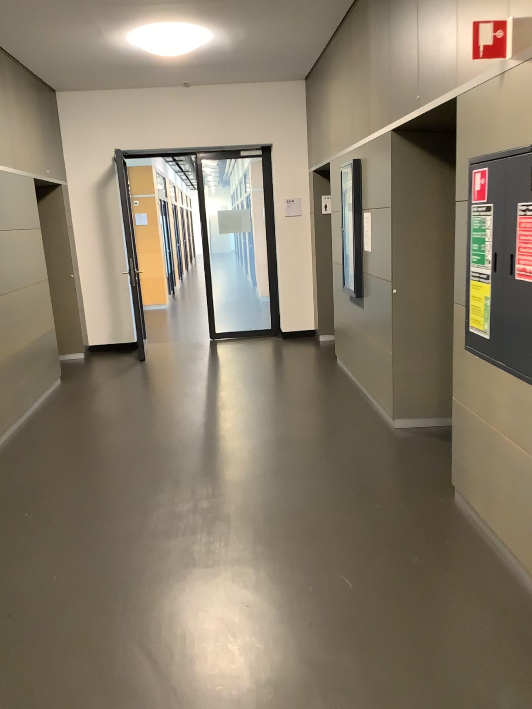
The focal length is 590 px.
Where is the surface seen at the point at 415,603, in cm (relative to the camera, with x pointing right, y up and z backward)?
(61, -104, -239)

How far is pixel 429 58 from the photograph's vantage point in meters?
3.04

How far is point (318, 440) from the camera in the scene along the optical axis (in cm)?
419

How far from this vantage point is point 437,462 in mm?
3721

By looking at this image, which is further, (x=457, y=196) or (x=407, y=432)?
(x=407, y=432)

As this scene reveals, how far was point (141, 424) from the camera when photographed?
4.72 m

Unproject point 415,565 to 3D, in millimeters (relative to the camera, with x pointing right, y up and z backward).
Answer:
(678, -982, -2654)

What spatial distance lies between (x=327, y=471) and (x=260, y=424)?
3.34 feet

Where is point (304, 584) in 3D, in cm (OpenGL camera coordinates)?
(17, -103, -256)

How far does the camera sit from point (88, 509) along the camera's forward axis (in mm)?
3340

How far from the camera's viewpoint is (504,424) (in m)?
2.56

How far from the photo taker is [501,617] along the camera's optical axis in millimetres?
2295

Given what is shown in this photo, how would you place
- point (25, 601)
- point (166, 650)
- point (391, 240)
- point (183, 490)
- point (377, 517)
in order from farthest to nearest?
point (391, 240) > point (183, 490) > point (377, 517) > point (25, 601) > point (166, 650)

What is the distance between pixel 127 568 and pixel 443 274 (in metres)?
2.79

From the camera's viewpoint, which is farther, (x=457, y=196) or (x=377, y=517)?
(x=377, y=517)

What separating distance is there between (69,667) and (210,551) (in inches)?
33.5

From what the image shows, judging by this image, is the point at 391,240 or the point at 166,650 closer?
the point at 166,650

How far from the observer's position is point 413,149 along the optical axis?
392cm

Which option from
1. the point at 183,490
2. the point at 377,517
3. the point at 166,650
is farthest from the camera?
the point at 183,490

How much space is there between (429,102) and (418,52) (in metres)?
0.42

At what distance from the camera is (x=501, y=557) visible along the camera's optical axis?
8.70 feet

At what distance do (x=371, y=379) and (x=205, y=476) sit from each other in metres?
1.75

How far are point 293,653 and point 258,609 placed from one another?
287mm
